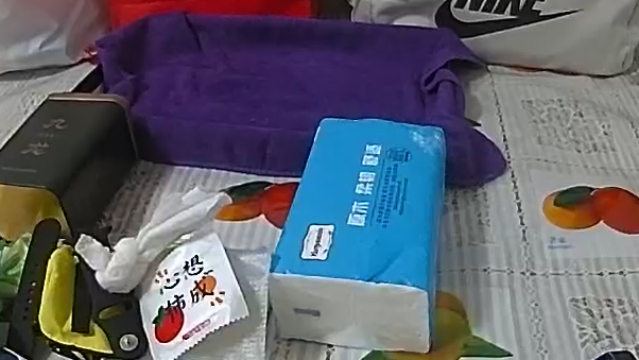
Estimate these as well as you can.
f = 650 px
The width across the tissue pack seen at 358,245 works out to eighty-six millimetres.
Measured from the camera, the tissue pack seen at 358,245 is three hundred fifty-one millimetres away.
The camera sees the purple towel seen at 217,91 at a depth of six hundred seven millimetres.
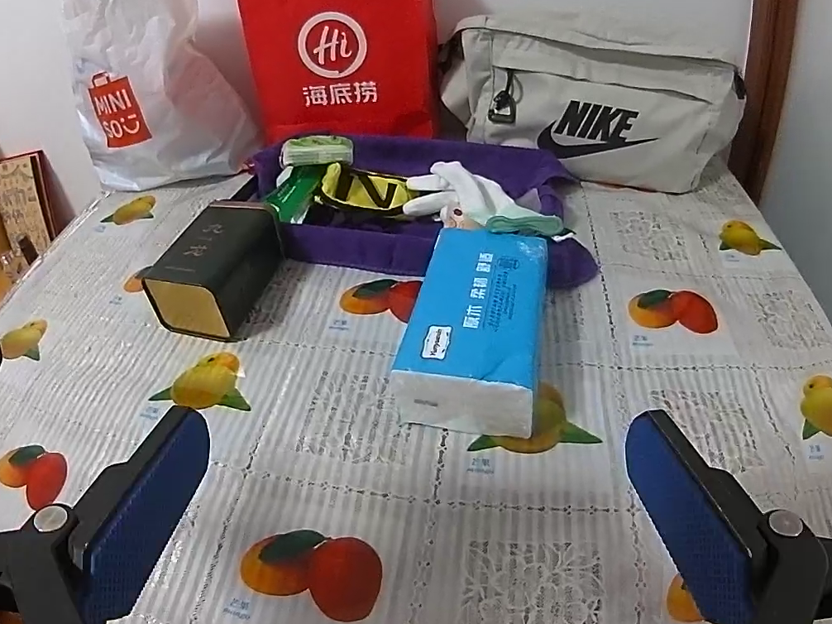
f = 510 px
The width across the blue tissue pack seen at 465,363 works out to eighty-five millimetres.
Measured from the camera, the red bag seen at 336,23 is five hundred forty-six millimetres away.
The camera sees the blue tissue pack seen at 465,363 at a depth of two hundred ninety-nine millimetres.
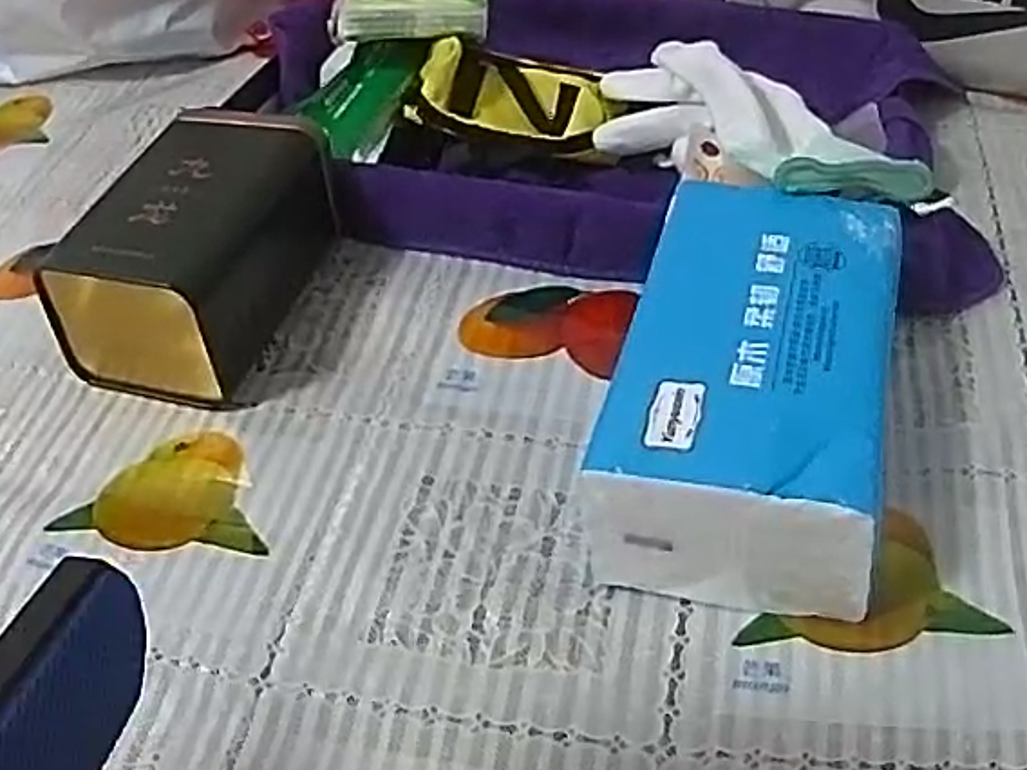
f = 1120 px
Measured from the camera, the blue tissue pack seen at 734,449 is three hundred seventeen millimetres away.
